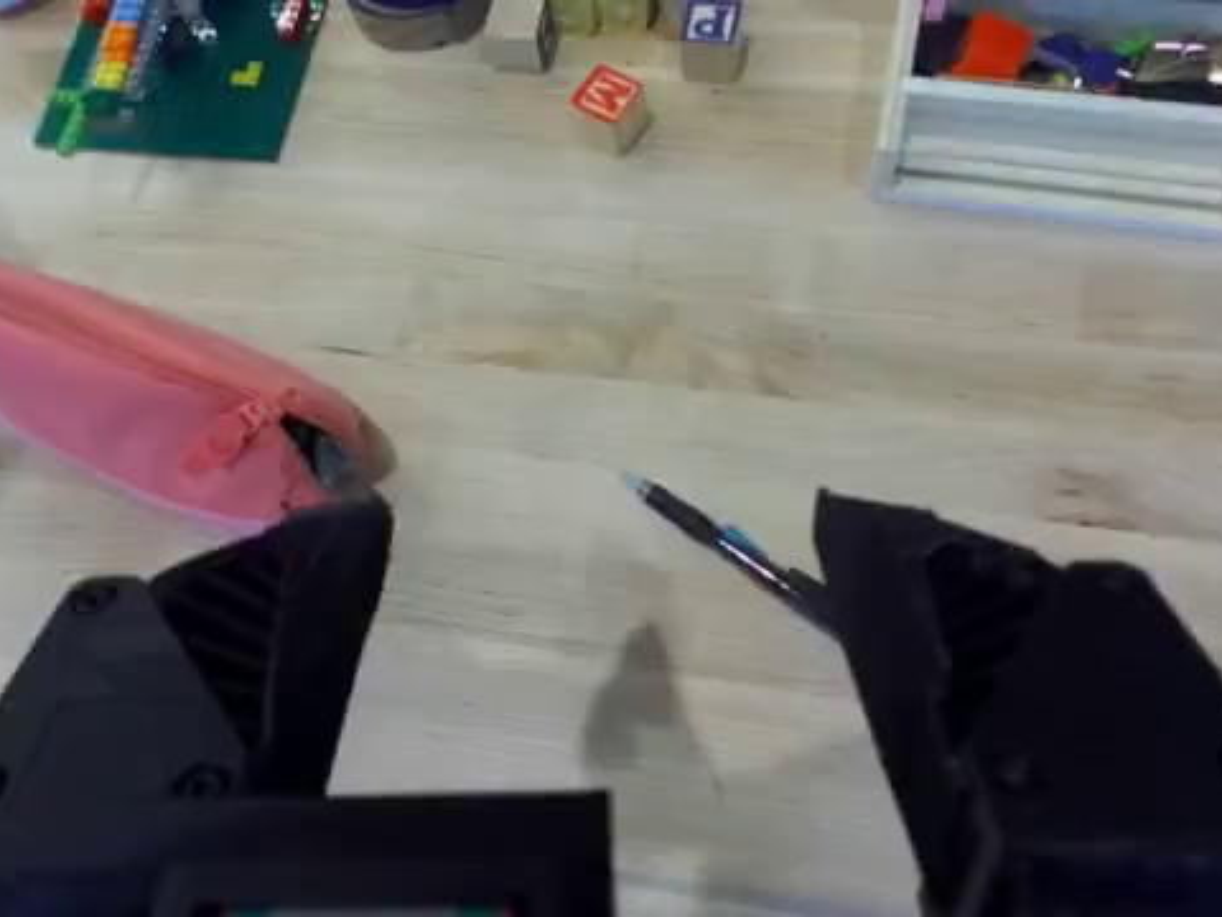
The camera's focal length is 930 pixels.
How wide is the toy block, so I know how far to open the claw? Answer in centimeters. 4.1 cm
